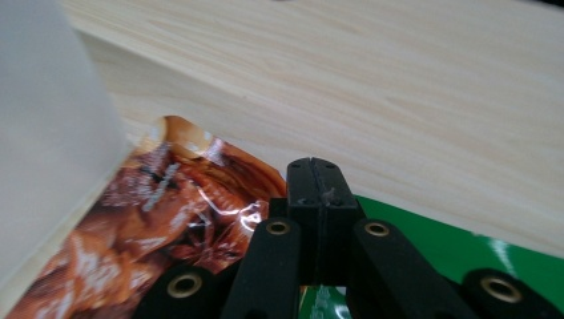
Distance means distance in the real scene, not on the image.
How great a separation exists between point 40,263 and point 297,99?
0.490ft

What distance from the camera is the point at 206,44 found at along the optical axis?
0.659ft

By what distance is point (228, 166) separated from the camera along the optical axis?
142 millimetres

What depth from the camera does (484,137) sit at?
0.547 feet

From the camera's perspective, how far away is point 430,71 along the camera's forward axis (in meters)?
0.19

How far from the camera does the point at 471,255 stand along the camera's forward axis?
0.13 meters

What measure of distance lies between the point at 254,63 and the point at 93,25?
123 mm

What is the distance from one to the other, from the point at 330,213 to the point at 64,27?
0.778 feet

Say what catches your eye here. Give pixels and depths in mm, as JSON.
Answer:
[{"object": "green packet", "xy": [426, 233], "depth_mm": 136}, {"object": "red packet", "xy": [160, 219], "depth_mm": 125}]

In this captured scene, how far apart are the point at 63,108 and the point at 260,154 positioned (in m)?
0.12

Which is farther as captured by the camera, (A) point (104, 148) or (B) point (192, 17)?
(B) point (192, 17)

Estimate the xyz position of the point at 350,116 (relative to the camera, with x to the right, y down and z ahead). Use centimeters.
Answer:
(4.1, -2.6, 17.2)

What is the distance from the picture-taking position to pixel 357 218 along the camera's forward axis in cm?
7.6

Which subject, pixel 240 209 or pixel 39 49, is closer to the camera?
pixel 240 209

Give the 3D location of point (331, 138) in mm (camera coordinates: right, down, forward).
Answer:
(28, -12, 163)

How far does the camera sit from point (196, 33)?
0.21 metres

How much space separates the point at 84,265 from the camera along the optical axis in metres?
0.12

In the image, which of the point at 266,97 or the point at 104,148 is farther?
the point at 266,97
